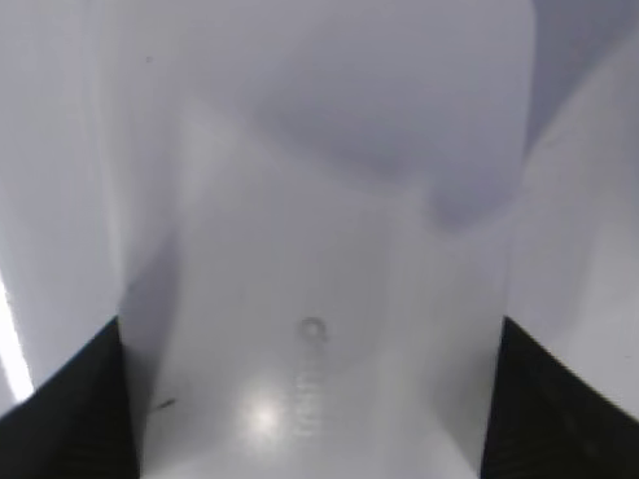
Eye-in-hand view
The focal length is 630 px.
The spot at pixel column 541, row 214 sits 14.2 cm from the camera.
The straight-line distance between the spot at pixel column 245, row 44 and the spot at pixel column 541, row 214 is 8.3 cm.
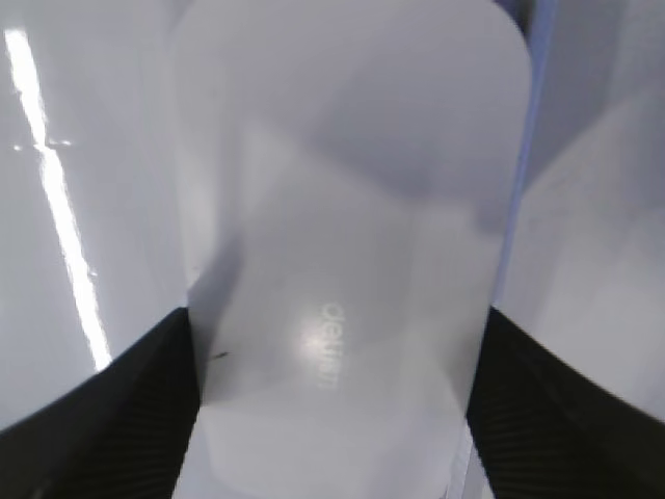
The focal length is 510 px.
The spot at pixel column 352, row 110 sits 8.6 cm from the camera.
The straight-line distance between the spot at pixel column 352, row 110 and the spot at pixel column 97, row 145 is 7.4 cm.
